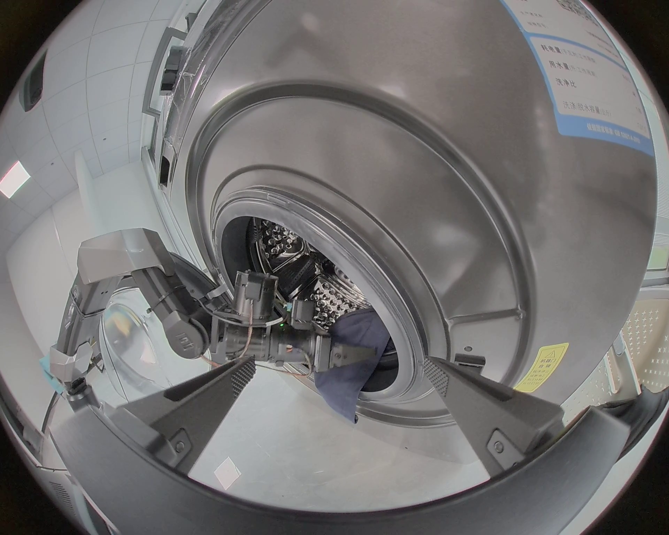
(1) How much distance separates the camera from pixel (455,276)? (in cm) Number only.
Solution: 7.9
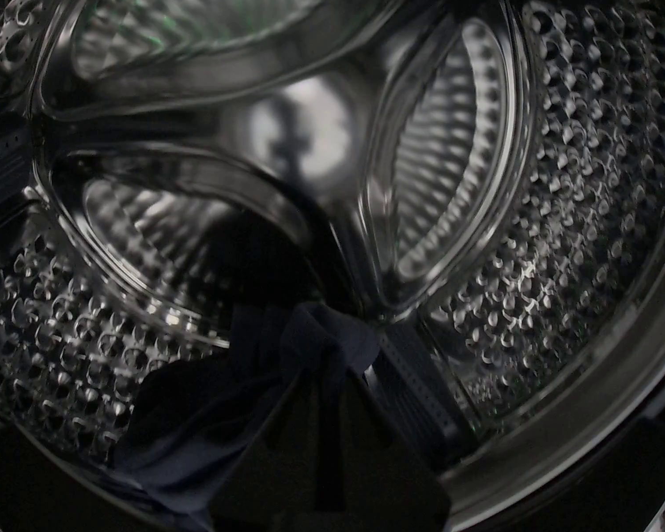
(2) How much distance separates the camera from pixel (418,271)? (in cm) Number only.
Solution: 29.4
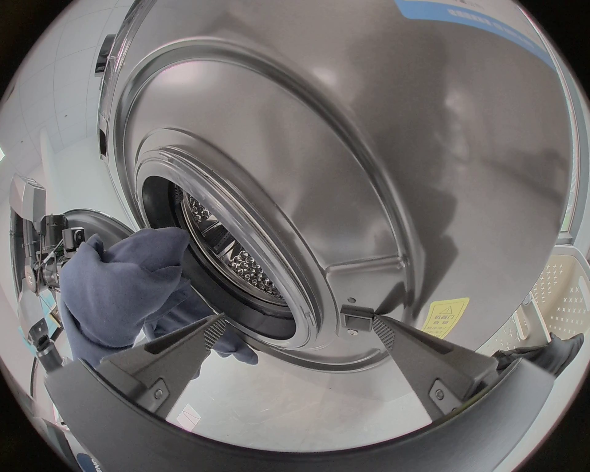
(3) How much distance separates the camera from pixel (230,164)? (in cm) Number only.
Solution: 7.5
